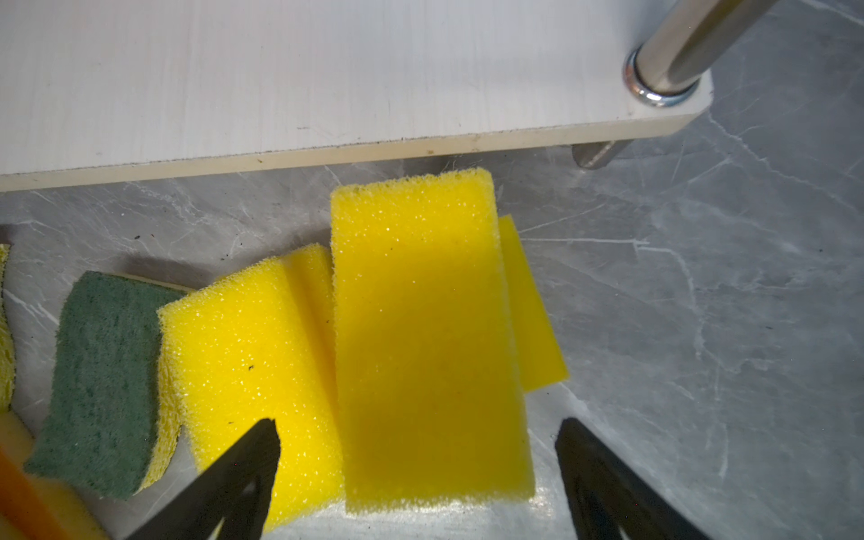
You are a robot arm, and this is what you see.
> If the coarse yellow rectangular foam sponge seen at (427, 372) stays put and the green sponge seen at (103, 448) is nudged sideways toward it, is the green sponge seen at (103, 448) nudged right or left? Answer in JSON.
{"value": "right"}
> To approach the green sponge seen at (103, 448) from its side facing toward the gripper, should you come in from the right or left, in the camera's view? Answer in JSON.
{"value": "right"}
